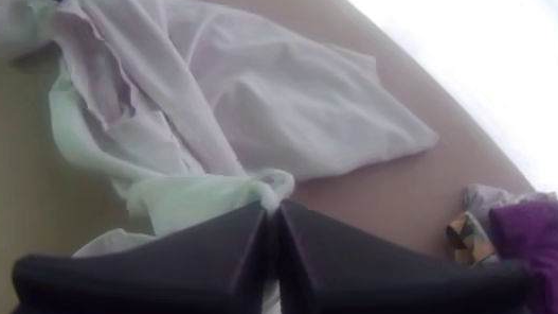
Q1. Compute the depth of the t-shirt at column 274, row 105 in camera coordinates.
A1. 36.2 cm

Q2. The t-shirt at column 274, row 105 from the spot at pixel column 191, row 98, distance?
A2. 9.8 cm

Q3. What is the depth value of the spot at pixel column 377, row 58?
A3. 48.0 cm

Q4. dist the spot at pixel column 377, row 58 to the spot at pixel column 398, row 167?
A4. 16.3 cm

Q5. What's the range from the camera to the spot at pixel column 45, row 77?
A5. 34.4 cm

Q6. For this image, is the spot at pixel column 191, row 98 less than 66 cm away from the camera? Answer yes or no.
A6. Yes

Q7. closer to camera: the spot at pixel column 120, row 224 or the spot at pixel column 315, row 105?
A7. The spot at pixel column 120, row 224

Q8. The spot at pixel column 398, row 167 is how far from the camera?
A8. 41.1 cm

